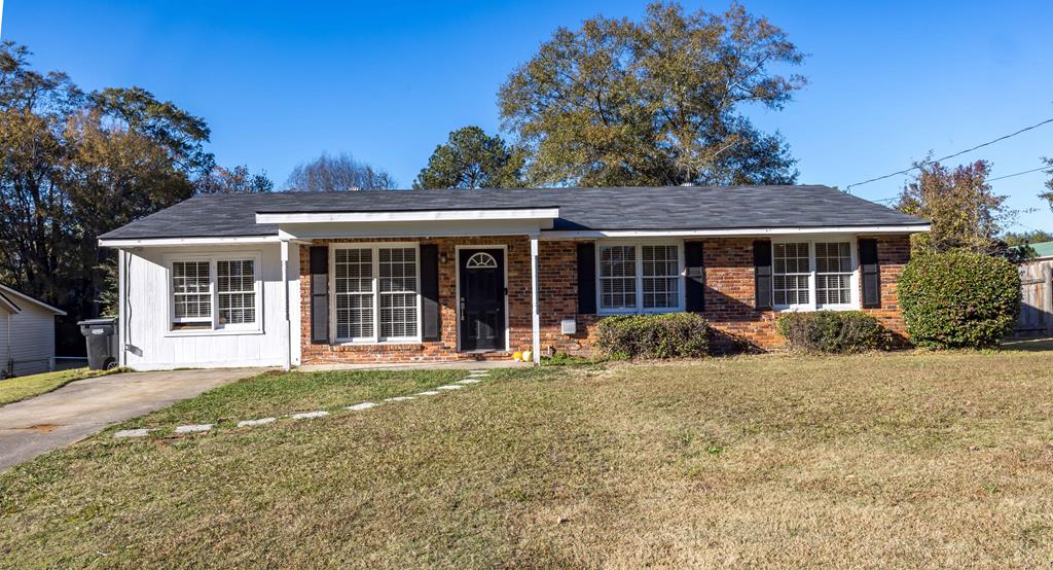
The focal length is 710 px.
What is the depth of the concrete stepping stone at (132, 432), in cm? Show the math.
Opposite edges: (113, 434), (150, 432)
Real size ≈ 36.3 cm
Size in the image = √((150 − 113)² + (434 − 432)²) = 37 px
Distance from the camera = focal length × real size ÷ size in the image = 710 × 36.3 ÷ 37 = 696.6 cm
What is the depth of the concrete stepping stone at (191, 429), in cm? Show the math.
Opposite edges: (174, 430), (212, 427)
Real size ≈ 38.5 cm
Size in the image = √((212 − 174)² + (430 − 427)²) = 38 px
Distance from the camera = focal length × real size ÷ size in the image = 710 × 38.5 ÷ 38 = 719.3 cm
